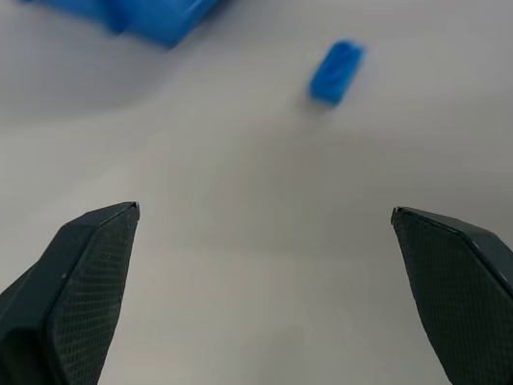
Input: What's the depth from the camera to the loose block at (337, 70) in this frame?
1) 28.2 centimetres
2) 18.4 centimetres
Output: 2
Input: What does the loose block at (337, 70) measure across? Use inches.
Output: 0.7 inches
